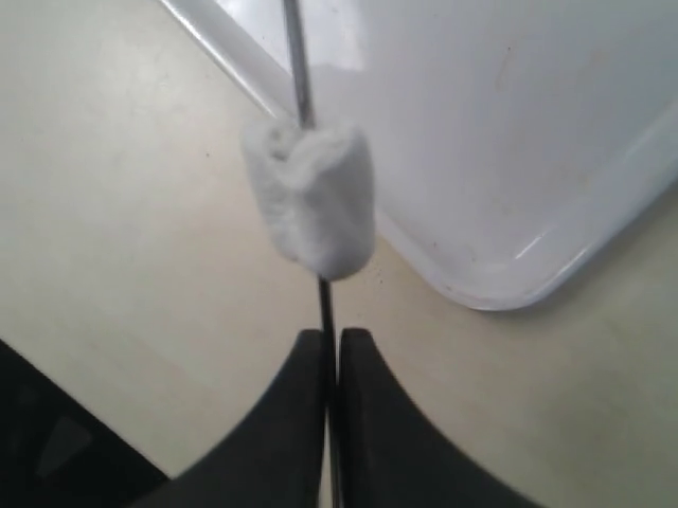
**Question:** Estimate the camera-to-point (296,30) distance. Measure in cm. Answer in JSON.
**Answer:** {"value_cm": 22.8}

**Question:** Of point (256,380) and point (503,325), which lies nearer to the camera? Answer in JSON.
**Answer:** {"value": "point (503,325)"}

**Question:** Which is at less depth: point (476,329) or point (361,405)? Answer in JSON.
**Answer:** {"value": "point (361,405)"}

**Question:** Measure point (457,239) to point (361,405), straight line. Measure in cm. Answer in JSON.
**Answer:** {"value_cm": 12.3}

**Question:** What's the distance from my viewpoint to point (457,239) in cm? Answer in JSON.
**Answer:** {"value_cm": 19.8}

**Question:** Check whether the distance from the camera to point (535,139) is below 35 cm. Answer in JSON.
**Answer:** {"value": true}

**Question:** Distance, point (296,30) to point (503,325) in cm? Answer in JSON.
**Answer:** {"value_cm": 15.0}

